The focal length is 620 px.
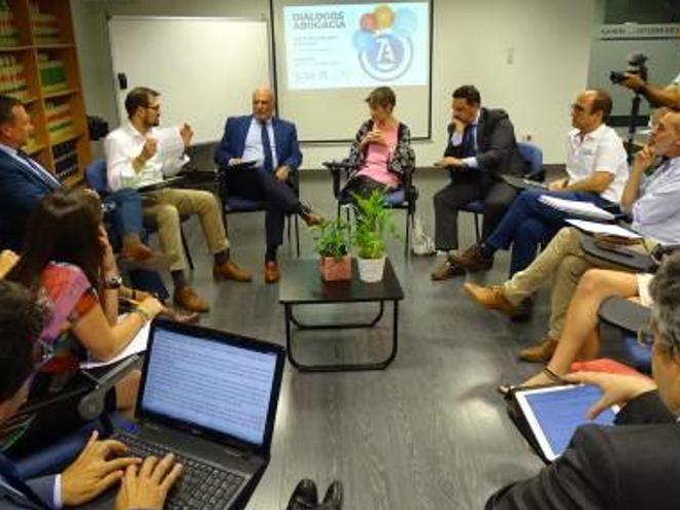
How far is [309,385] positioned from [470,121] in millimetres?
2319

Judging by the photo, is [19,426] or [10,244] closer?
[19,426]

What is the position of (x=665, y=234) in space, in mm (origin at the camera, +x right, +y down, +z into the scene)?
(1403, -89, 2693)

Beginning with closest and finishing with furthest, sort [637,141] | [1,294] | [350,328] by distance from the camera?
[1,294] < [350,328] < [637,141]

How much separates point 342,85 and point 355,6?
76cm

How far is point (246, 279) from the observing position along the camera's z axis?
387 centimetres

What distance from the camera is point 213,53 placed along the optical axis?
18.7ft

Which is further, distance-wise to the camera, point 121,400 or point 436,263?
point 436,263

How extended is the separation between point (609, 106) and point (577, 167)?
0.37m

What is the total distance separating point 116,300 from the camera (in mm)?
2022

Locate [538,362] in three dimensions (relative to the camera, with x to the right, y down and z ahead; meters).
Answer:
(0.90, 0.49, 2.82)

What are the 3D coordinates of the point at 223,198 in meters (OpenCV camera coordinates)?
(-0.75, -0.36, 3.98)

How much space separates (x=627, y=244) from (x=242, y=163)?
7.68ft

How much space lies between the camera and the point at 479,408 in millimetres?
2505

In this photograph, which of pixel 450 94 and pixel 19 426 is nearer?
pixel 19 426

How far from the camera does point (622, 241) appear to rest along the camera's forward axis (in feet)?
8.48

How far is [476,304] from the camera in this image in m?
3.48

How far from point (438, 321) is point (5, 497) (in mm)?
2585

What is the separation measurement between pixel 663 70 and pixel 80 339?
31.7ft

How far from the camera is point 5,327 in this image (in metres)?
0.88

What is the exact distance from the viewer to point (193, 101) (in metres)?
5.68

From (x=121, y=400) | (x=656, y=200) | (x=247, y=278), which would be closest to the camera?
(x=121, y=400)

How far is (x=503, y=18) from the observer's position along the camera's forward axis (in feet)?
20.7
